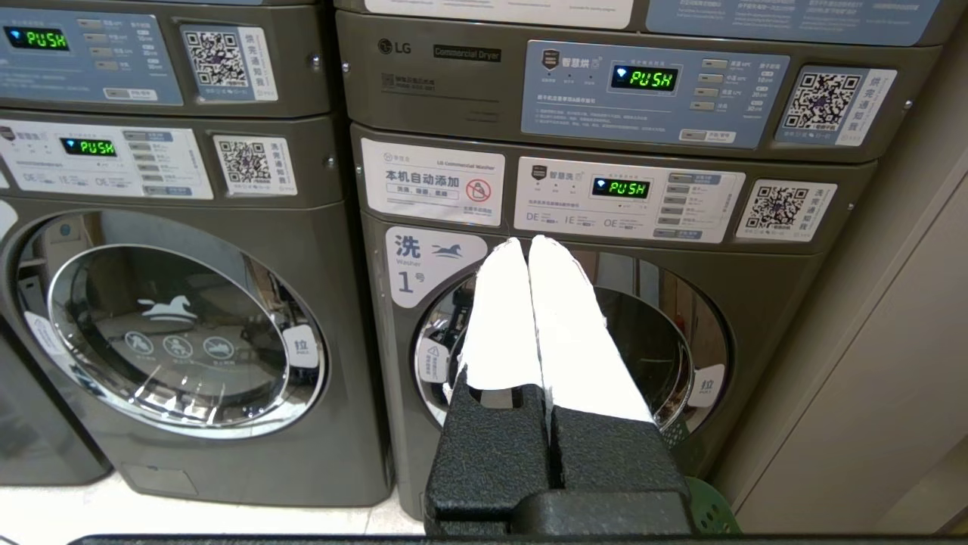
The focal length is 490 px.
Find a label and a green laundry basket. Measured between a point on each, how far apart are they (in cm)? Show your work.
Label: pixel (428, 182), depth ≈ 65.7 cm
Green laundry basket: pixel (714, 519), depth ≈ 97.3 cm
Gap in the image plane ≈ 81.3 cm
Depth gap = 97.3 - 65.7 = 31.6 cm
Total distance = √(gap in the image plane² + depth gap²) = √(81.3² + 31.6²) = 87.2 cm
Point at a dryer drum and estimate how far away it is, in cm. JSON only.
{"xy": [176, 319], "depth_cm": 87.2}
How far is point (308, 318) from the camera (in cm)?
85.8
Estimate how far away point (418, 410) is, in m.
0.953
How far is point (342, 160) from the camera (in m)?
0.714
